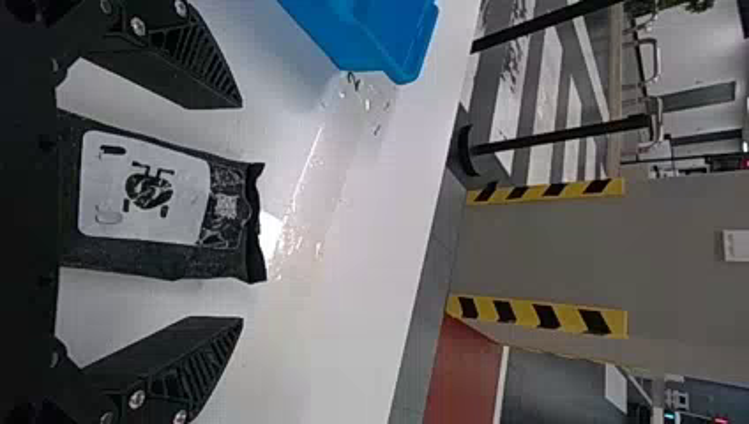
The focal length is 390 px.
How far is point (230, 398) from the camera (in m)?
0.267
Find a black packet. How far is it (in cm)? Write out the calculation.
Location: (159, 207)
Edges: (151, 276), (169, 143)
Span in pixels = √((169 - 151)² + (276 - 143)²) = 134 px
True span ≈ 7.8 cm
Distance = focal length · true span / span in pixels = 390 · 7.8 / 134 = 22.7 cm
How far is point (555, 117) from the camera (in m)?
3.905
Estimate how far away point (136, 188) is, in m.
0.207
